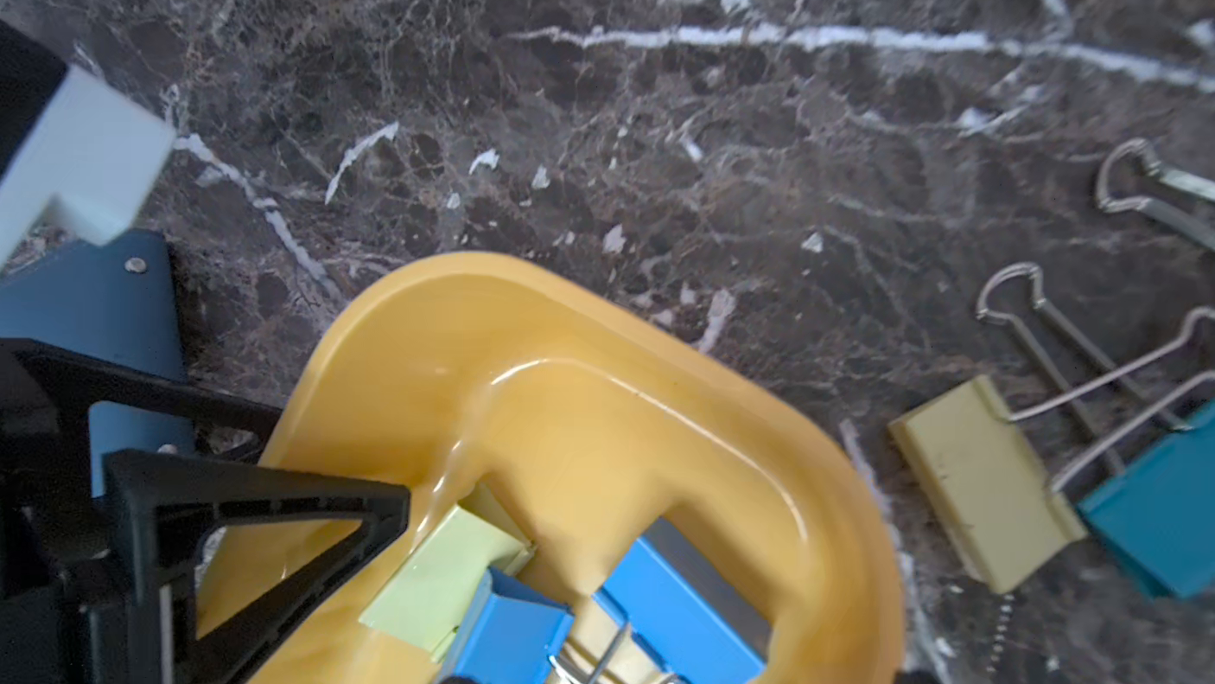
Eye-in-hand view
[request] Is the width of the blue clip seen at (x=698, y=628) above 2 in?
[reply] No.
